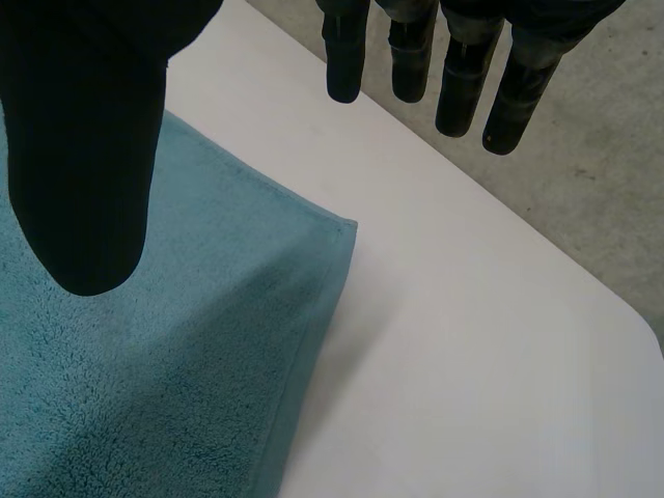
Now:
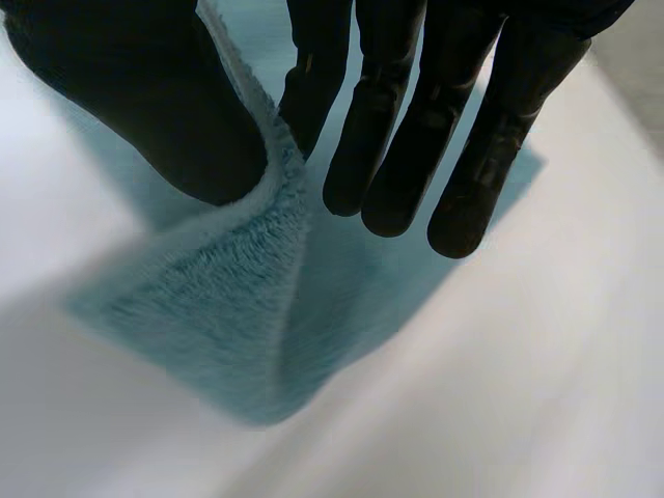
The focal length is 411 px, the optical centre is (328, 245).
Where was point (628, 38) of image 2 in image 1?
[503, 168]
